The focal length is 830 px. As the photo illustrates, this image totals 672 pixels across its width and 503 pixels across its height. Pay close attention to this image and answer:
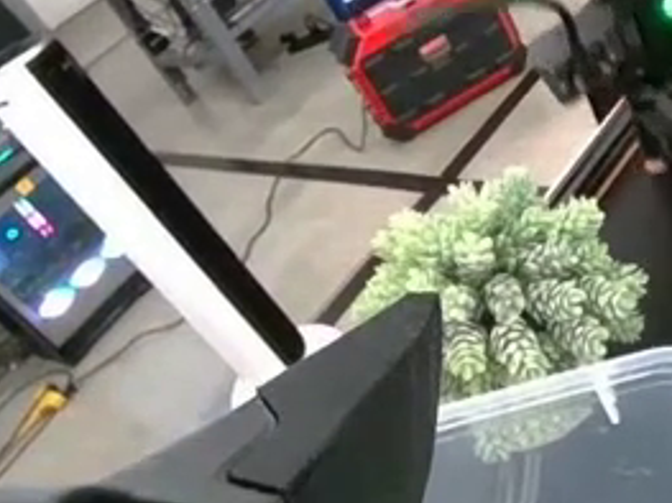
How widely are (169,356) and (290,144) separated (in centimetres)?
93.2

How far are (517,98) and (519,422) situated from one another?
2290mm

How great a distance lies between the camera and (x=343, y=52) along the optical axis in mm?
2624

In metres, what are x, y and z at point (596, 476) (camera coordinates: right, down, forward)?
(0.099, 0.086, 0.308)

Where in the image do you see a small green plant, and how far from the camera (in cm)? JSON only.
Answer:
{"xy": [507, 294], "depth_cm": 39.6}

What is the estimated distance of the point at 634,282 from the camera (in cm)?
39.8

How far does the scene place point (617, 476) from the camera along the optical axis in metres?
0.306

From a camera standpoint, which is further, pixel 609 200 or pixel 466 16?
pixel 466 16

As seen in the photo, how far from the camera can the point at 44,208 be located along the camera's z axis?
8.490 ft

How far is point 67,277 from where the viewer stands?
2645 millimetres

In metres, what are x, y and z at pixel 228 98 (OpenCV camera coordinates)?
(-0.440, -0.663, 3.725)

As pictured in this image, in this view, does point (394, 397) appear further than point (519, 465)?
No

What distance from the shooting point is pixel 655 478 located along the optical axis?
30.2 centimetres

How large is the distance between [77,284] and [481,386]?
241.0 cm

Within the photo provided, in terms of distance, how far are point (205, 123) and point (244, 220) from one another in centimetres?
97.6

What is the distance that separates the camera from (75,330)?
267.3 centimetres

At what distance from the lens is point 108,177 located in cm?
167.9

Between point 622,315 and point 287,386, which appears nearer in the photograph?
point 287,386
